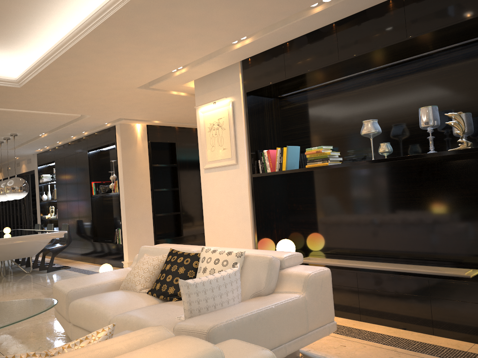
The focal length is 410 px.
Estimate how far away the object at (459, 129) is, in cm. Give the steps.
Opposite edges: (459, 111), (459, 149)
Real size ≈ 28.7 cm
Apparent size = 149 − 111 = 38 px
Distance from the camera = focal length × real size ÷ apparent size = 410 × 28.7 ÷ 38 = 309.7 cm
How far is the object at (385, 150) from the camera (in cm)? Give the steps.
Opposite edges: (385, 142), (385, 158)
Real size ≈ 14.4 cm
Apparent size = 158 − 142 = 16 px
Distance from the camera = focal length × real size ÷ apparent size = 410 × 14.4 ÷ 16 = 369.0 cm
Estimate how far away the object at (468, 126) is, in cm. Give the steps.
Opposite edges: (465, 112), (465, 140)
Real size ≈ 22.3 cm
Apparent size = 140 − 112 = 28 px
Distance from the camera = focal length × real size ÷ apparent size = 410 × 22.3 ÷ 28 = 326.5 cm
